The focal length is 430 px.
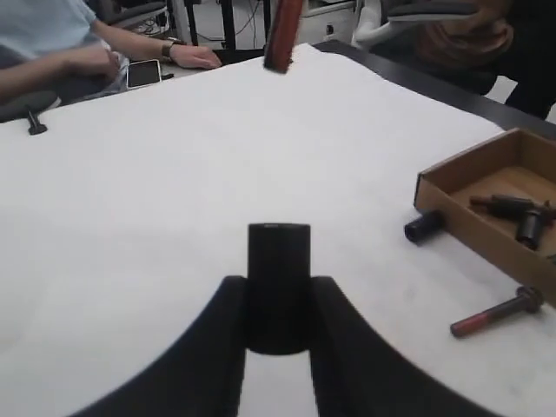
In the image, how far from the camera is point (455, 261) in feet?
1.201

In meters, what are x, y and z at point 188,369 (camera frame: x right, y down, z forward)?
(-0.015, 0.031, 0.073)

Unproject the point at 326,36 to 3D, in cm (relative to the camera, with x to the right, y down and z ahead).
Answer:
(33.7, -108.0, 300.9)

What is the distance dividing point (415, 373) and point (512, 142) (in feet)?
1.503

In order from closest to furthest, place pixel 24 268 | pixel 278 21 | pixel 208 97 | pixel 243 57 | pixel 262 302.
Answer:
pixel 262 302, pixel 278 21, pixel 24 268, pixel 208 97, pixel 243 57

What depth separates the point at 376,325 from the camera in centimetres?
31.7

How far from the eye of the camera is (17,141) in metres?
0.555

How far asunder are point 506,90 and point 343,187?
4.836 feet

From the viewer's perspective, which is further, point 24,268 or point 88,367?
point 24,268

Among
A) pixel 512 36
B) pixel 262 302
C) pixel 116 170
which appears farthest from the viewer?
pixel 512 36

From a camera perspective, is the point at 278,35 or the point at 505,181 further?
the point at 505,181

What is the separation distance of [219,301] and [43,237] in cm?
37.2

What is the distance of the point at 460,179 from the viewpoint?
436mm

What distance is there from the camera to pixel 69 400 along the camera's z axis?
0.280m

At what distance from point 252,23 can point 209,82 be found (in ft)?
8.484

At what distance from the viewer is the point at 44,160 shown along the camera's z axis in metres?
0.516

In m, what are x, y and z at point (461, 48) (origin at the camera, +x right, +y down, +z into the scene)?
(0.601, -0.463, 1.408)

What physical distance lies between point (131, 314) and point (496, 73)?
5.023ft

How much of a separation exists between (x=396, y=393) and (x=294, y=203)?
1.211ft

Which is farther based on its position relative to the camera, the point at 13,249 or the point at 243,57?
the point at 243,57

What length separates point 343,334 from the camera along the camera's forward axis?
8.6 centimetres

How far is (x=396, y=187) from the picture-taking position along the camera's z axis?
0.452m

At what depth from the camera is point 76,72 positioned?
0.936m
